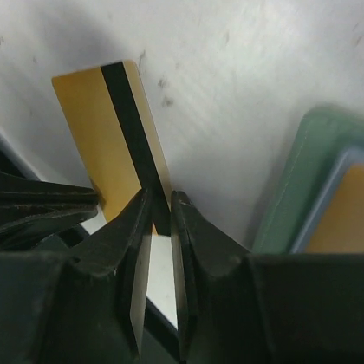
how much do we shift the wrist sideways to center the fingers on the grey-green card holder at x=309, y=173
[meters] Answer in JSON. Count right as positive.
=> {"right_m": 0.048}
